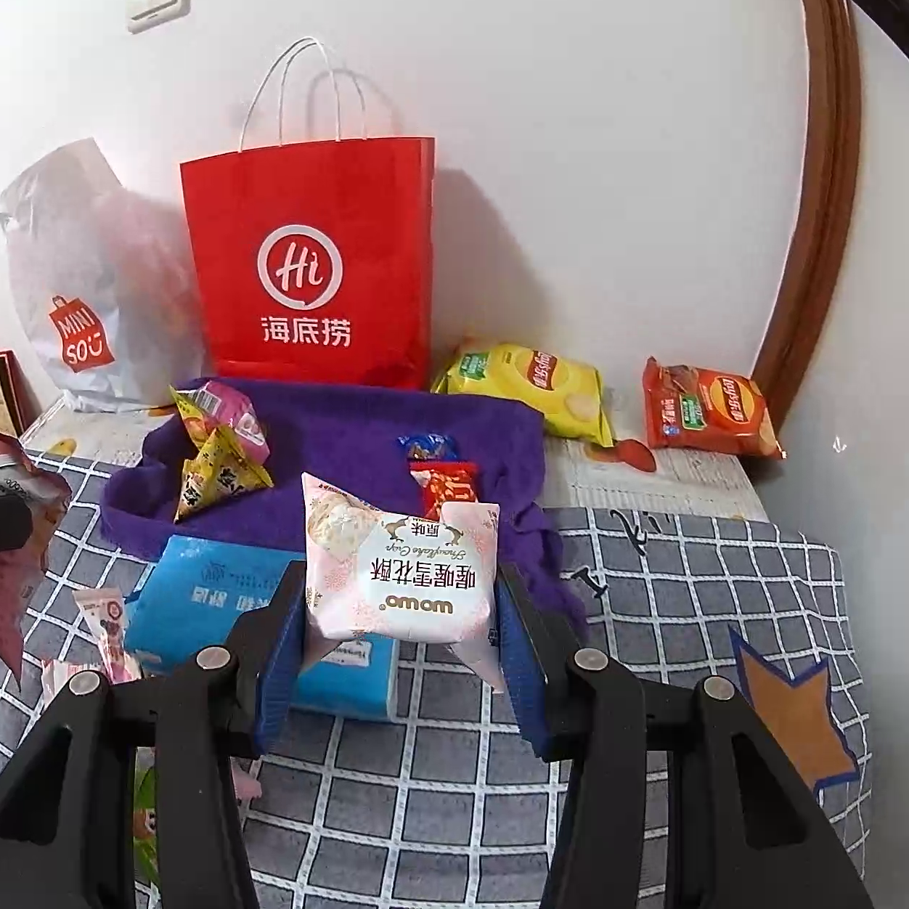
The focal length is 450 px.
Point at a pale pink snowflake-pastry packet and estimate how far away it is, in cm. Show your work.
Location: (399, 576)
Edge pixels: (306, 569), (493, 594)
Span in pixels = √((493 − 306)² + (594 − 569)²) = 189 px
Real span ≈ 4.5 cm
Distance = focal length × real span ÷ span in pixels = 450 × 4.5 ÷ 189 = 10.7 cm
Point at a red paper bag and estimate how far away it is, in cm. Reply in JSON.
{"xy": [311, 238], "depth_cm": 35.3}
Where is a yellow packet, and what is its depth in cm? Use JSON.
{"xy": [560, 389], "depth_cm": 43.6}
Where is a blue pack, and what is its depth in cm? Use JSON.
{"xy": [202, 586], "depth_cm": 23.0}
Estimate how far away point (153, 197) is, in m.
0.422
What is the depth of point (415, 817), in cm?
18.4
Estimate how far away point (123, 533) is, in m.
0.300
